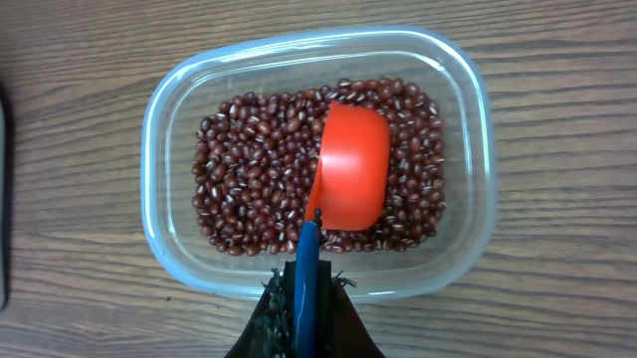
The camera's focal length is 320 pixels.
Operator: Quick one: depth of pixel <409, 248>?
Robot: Roughly 16.4 cm from the viewpoint.
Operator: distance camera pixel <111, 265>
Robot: 24.0 cm from the camera.
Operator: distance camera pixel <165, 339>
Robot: 22.7 cm.
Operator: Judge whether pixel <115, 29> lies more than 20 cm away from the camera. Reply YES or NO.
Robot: YES
